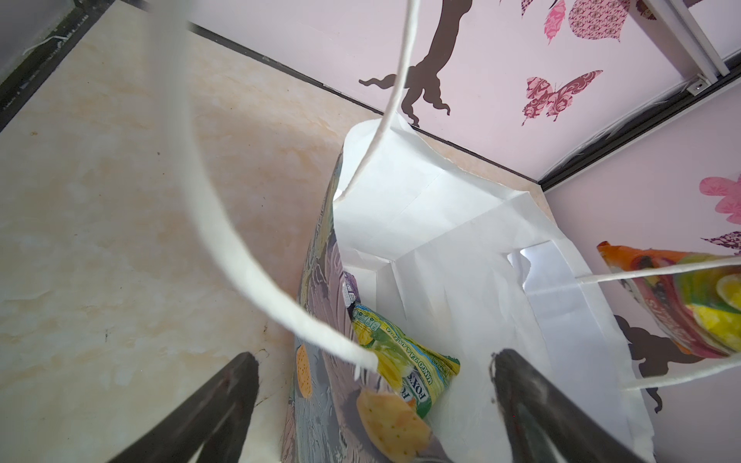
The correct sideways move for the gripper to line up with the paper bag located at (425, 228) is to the right.
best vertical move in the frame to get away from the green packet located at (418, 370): up
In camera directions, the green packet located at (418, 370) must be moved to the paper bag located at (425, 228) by 1.0 cm to the right, 13.3 cm up and 1.1 cm forward.
